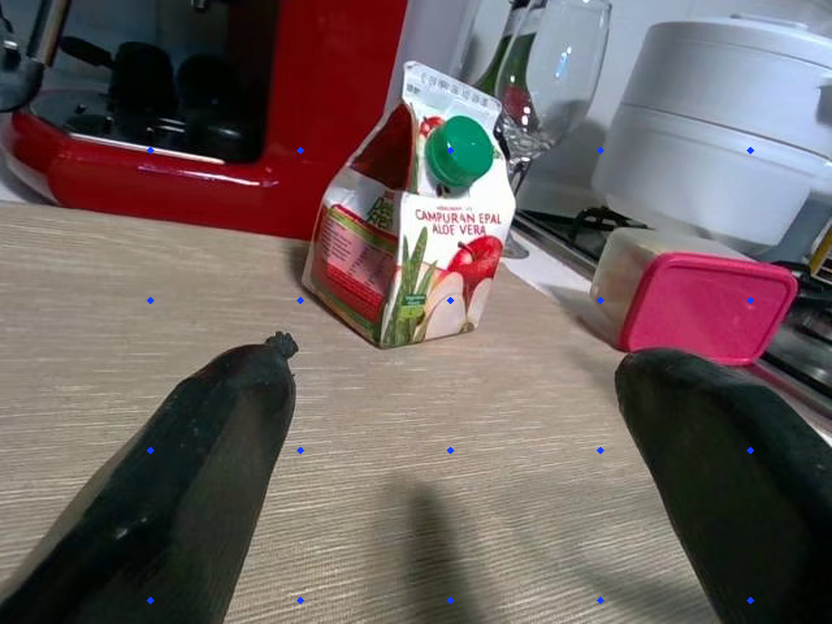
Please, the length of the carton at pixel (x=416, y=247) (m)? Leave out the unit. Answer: 0.122
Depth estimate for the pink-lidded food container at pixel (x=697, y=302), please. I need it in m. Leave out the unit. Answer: 0.288
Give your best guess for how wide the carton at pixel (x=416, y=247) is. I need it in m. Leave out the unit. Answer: 0.086
